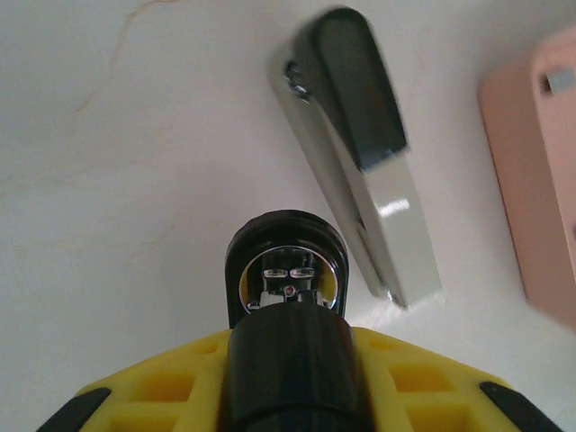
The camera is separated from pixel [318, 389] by 61 mm.
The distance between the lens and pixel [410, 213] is 163 mm.
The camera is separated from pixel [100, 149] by 170 mm.
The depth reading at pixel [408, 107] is 206 mm.
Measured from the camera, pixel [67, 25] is 162 mm away.
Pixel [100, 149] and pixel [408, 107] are 168 mm apart.
